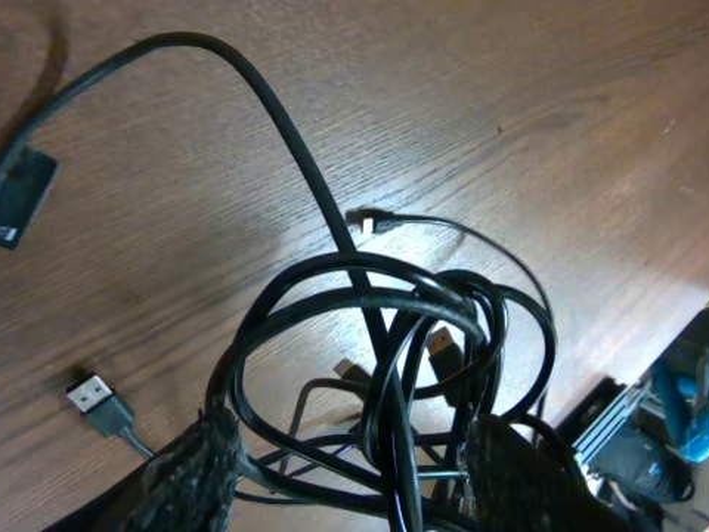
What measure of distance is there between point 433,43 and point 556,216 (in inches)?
7.05

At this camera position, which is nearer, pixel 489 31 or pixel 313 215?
pixel 313 215

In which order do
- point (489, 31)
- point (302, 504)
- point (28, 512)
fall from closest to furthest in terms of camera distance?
point (28, 512) → point (489, 31) → point (302, 504)

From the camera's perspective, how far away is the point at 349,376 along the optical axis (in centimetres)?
28.6

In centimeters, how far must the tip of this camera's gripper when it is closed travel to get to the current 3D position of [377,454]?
1.4

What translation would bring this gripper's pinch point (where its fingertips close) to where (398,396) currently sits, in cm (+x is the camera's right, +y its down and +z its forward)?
(0.8, -0.6, 0.9)

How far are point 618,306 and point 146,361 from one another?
446mm

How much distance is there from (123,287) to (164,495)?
0.498 ft

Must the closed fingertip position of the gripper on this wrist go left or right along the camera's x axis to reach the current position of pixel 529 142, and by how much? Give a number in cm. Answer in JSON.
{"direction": "right", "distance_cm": 11.5}

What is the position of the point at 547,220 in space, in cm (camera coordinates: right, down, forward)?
(14.5, -3.4, 35.6)

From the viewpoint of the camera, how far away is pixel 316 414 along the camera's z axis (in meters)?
0.281

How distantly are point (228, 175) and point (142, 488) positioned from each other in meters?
0.161

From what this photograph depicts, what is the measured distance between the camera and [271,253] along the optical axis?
23.0cm

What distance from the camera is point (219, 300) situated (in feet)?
0.729

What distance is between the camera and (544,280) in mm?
380

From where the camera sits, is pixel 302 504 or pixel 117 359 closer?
pixel 117 359

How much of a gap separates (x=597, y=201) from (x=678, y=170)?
5.76 inches

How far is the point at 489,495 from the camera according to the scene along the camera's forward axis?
84 millimetres

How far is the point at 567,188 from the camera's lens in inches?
14.16

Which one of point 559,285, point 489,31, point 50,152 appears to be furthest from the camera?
point 559,285

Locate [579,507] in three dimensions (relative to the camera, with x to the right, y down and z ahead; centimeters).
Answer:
(2.9, 3.1, 6.0)

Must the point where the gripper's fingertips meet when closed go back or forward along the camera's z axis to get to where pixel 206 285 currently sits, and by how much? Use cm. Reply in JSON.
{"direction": "forward", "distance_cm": 12.1}

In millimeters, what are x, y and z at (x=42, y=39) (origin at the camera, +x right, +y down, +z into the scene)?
(-102, -74, 157)

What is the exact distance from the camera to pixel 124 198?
186 mm

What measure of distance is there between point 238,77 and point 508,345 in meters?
0.286

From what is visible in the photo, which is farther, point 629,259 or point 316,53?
point 629,259

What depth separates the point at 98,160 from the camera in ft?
0.579
